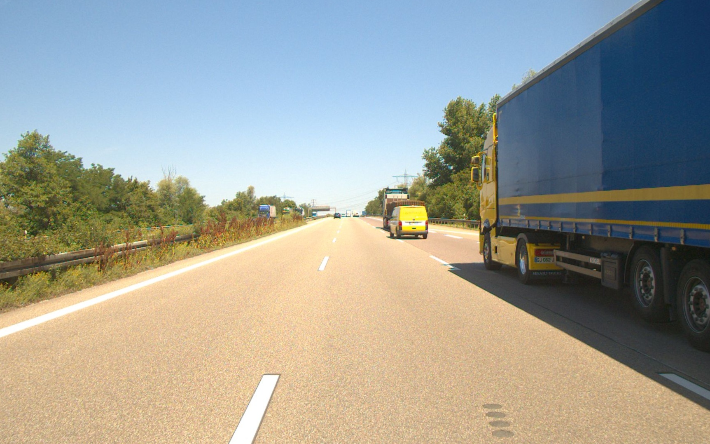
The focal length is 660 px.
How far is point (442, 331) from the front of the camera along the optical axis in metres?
8.50

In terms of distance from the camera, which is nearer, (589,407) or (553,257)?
(589,407)

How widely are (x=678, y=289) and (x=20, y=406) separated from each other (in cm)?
706

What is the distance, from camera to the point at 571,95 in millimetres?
11385

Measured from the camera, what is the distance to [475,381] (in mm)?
6013

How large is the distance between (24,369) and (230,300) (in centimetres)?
529

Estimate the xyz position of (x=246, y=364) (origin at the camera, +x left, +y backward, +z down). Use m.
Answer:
(1.12, -6.85, 1.39)

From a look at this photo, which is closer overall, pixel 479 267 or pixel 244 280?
pixel 244 280

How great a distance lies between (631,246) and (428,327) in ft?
12.9

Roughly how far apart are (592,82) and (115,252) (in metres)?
12.0

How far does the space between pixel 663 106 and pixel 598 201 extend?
2314 millimetres

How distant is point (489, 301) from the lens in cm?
1127

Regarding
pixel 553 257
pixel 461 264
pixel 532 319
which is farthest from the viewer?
pixel 461 264

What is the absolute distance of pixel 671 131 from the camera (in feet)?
26.2

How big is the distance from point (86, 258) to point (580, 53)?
11647mm

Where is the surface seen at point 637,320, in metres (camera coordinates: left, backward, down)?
(-3.92, -9.29, 1.29)

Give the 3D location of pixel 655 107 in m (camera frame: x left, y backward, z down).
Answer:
(-3.76, -8.34, -1.36)

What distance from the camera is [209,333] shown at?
8587 millimetres

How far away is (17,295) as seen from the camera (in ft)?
39.0

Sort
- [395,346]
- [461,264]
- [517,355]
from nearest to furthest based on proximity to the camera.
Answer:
[517,355]
[395,346]
[461,264]

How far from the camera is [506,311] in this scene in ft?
33.3

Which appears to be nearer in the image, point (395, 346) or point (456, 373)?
point (456, 373)

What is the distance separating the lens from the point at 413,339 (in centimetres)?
814
